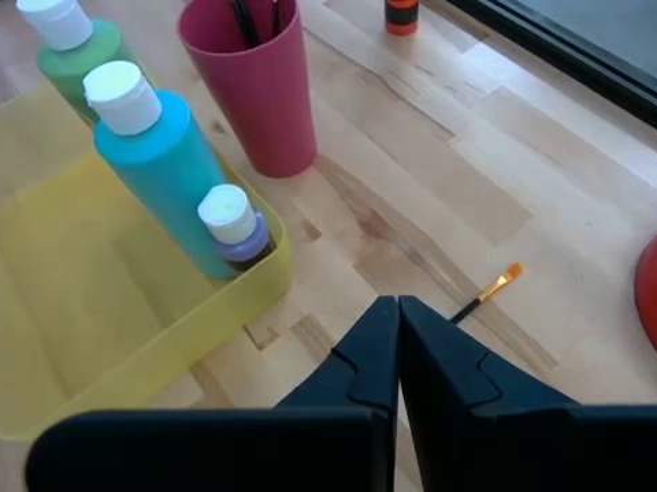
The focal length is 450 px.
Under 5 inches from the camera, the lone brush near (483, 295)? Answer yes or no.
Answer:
No.
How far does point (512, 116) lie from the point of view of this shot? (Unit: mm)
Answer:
373
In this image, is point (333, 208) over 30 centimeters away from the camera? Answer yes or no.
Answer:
Yes.
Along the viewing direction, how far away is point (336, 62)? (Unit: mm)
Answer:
434
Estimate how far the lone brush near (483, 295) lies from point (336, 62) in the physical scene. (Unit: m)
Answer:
0.272
